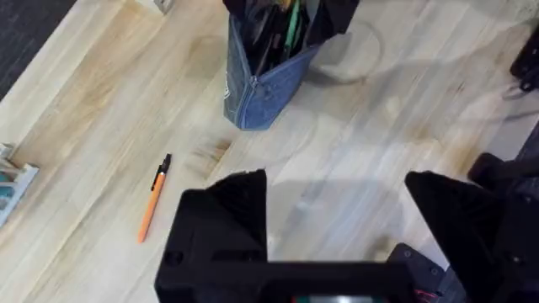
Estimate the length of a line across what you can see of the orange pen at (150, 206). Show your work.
Physical span ≈ 14.3 cm
Endpoints: (139, 241), (167, 154)
Span in pixels = √((167 − 139)² + (241 − 154)²) = 91 px
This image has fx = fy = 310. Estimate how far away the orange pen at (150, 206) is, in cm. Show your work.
Depth = focal length × physical span / span in pixels = 310 × 14.3 / 91 = 48.7 cm
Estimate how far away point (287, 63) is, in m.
0.413
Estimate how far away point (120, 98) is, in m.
0.526
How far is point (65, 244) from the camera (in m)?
0.497
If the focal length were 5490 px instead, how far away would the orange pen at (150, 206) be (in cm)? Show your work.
Depth = focal length × physical span / span in pixels = 5490 × 14.3 / 91 = 862.7 cm
